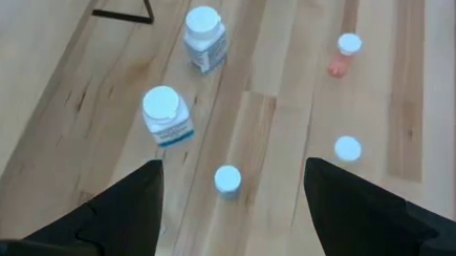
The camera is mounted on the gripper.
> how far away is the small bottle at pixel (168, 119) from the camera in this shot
14.1 inches
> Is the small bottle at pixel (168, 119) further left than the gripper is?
yes
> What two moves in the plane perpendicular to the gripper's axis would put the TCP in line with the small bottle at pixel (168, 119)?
left: 1.8 inches, down: 2.7 inches
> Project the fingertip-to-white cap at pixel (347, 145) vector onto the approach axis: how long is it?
8.7 inches
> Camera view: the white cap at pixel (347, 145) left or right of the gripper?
right
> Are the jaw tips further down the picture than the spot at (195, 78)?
yes
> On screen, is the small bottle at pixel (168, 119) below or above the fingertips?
above
